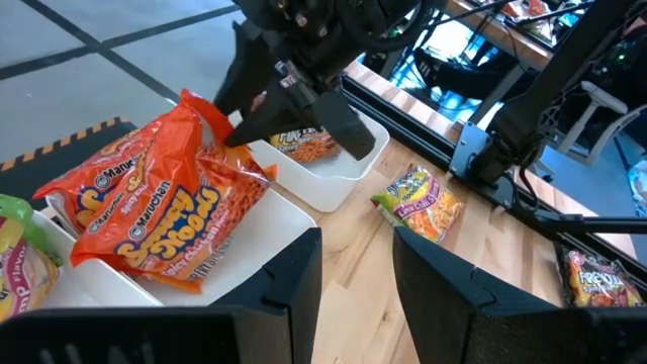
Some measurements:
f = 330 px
Relative to where the gripper currently aims, the green-yellow packet @ (12, 254) lies 21 centimeters left and 5 centimeters down.
The forward offset of the green-yellow packet @ (12, 254) from the gripper's fingertips along the approach axis is 8 centimeters.
